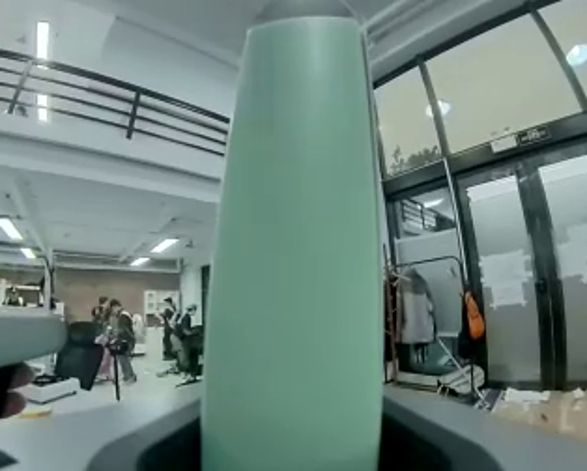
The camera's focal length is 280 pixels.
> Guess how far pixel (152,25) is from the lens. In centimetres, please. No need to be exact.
Around 308 centimetres
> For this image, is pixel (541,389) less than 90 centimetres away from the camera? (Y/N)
N
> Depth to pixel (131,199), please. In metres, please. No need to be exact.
Around 2.86 metres
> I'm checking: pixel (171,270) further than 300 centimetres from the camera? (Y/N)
Y
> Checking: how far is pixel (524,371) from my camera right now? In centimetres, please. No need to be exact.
Around 209 centimetres
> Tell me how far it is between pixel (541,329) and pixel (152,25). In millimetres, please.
Around 5733 millimetres
